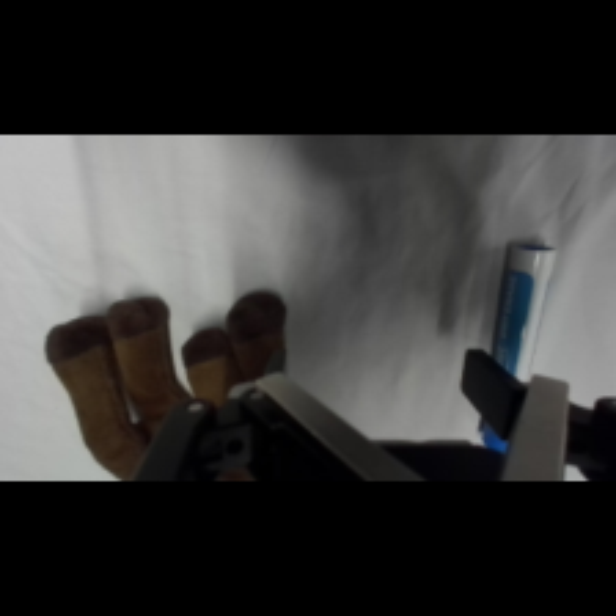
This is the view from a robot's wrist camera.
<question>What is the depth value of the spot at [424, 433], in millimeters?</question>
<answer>approximately 213 mm</answer>
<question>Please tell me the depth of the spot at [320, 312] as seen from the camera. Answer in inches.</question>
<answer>approximately 7.6 in</answer>
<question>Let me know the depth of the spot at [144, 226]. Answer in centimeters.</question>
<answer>approximately 18.5 cm</answer>
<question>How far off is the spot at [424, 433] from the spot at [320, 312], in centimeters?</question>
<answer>approximately 10.5 cm</answer>
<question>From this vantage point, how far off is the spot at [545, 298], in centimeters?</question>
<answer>approximately 18.1 cm</answer>
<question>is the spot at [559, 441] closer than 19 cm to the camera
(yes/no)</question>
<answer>yes</answer>
